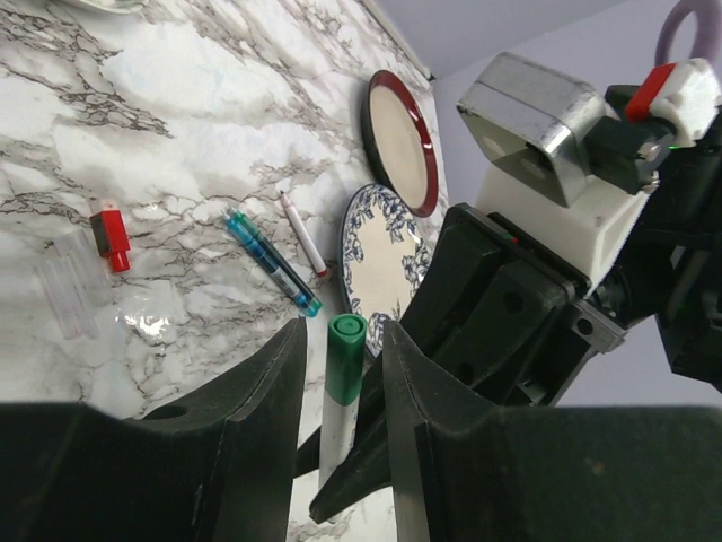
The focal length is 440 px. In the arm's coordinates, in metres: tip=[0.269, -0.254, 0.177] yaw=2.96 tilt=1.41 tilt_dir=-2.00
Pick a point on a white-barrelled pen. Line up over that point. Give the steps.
White-barrelled pen: pixel (336, 435)
Where the gripper would land: (90, 376)
Error right in the image ≈ 0.018 m
Error up in the image ≈ -0.031 m
Image right, in the arm's axes = (cos(yaw), sin(yaw)) = (cos(2.96), sin(2.96)) = (-0.984, 0.181)
Image up, in the arm's axes = (-sin(yaw), cos(yaw)) = (-0.181, -0.984)
Move = error right * image right + error up * image up = 0.018 * (-0.984, 0.181) + (-0.031) * (-0.181, -0.984) = (-0.012, 0.034) m
Target = tip + move = (0.269, -0.254) + (-0.012, 0.034) = (0.257, -0.220) m
Distance to move = sqrt((-0.012)^2 + 0.034^2) = 0.036 m
Lined up before moving (within 0.02 m)? 0.036 >= 0.02, so no
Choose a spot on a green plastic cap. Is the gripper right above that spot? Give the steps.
Green plastic cap: pixel (343, 356)
Where the gripper would land: (90, 376)
Error right in the image ≈ -0.010 m, after correcting for the viewing angle (in raw pixels, the point is right of the landing spot)
Error up in the image ≈ -0.011 m, after correcting for the viewing angle (in raw pixels, the point is above the landing spot)
Image right, in the arm's axes = (cos(yaw), sin(yaw)) = (cos(2.96), sin(2.96)) = (-0.984, 0.181)
Image up, in the arm's axes = (-sin(yaw), cos(yaw)) = (-0.181, -0.984)
Move = error right * image right + error up * image up = -0.010 * (-0.984, 0.181) + (-0.011) * (-0.181, -0.984) = (0.012, 0.009) m
Target = tip + move = (0.269, -0.254) + (0.012, 0.009) = (0.281, -0.245) m
Distance to move = sqrt(0.012^2 + 0.009^2) = 0.015 m
Lined up (within 0.02 m)? 0.015 < 0.02, so yes
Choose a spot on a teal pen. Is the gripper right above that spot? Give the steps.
Teal pen: pixel (272, 262)
Where the gripper would land: (90, 376)
Error right in the image ≈ 0.111 m
Error up in the image ≈ 0.106 m
Image right, in the arm's axes = (cos(yaw), sin(yaw)) = (cos(2.96), sin(2.96)) = (-0.984, 0.181)
Image up, in the arm's axes = (-sin(yaw), cos(yaw)) = (-0.181, -0.984)
Move = error right * image right + error up * image up = 0.111 * (-0.984, 0.181) + 0.106 * (-0.181, -0.984) = (-0.128, -0.084) m
Target = tip + move = (0.269, -0.254) + (-0.128, -0.084) = (0.141, -0.338) m
Distance to move = sqrt((-0.128)^2 + (-0.084)^2) = 0.153 m
Lined up (within 0.02 m)? 0.153 >= 0.02, so no
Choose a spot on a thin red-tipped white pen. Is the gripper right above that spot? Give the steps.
Thin red-tipped white pen: pixel (302, 234)
Where the gripper would land: (90, 376)
Error right in the image ≈ 0.146 m
Error up in the image ≈ 0.147 m
Image right, in the arm's axes = (cos(yaw), sin(yaw)) = (cos(2.96), sin(2.96)) = (-0.984, 0.181)
Image up, in the arm's axes = (-sin(yaw), cos(yaw)) = (-0.181, -0.984)
Move = error right * image right + error up * image up = 0.146 * (-0.984, 0.181) + 0.147 * (-0.181, -0.984) = (-0.170, -0.118) m
Target = tip + move = (0.269, -0.254) + (-0.170, -0.118) = (0.099, -0.372) m
Distance to move = sqrt((-0.170)^2 + (-0.118)^2) = 0.207 m
Lined up (within 0.02 m)? 0.207 >= 0.02, so no
